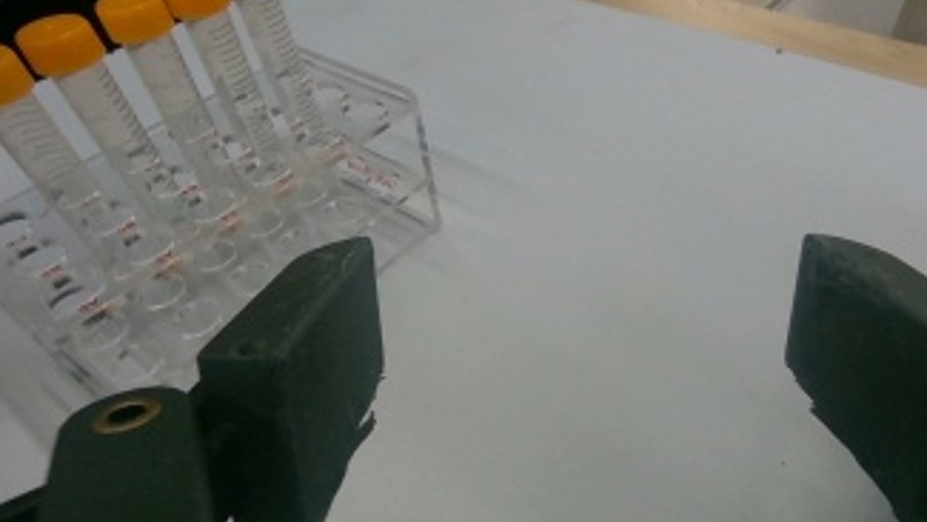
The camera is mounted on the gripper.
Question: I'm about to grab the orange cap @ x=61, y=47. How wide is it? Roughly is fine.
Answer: 0.02 m

